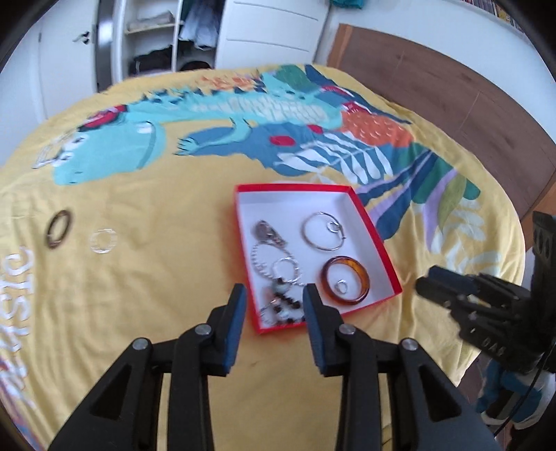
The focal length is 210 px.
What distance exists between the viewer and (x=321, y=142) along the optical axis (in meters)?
0.506

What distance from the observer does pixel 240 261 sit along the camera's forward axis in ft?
0.897

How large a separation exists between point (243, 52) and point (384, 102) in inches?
39.38

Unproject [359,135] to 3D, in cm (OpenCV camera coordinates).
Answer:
(25.5, -29.7, 56.1)

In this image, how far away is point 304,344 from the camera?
22.4 cm

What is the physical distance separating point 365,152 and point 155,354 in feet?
1.969

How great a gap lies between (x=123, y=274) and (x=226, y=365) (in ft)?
0.796

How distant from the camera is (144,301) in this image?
214mm

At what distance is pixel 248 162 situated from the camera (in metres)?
0.390

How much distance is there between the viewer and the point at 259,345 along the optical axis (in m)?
0.214

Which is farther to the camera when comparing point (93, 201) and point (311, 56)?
point (311, 56)

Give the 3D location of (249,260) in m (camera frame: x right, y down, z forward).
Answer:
(-0.034, 0.035, 0.279)

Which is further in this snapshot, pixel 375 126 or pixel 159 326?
pixel 375 126

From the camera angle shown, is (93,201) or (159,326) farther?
(93,201)

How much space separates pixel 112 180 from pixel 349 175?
0.479 metres

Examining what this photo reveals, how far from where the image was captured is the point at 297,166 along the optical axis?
0.410m

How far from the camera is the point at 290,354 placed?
213 millimetres

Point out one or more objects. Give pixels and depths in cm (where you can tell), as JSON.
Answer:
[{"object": "small silver ring", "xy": [341, 286]}, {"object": "clear ring", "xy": [92, 241]}, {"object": "watch", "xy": [268, 232], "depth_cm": 30.5}, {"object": "beaded bracelet", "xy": [285, 305]}, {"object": "amber bangle", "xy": [363, 278]}, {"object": "red box", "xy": [295, 187], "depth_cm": 33.5}]
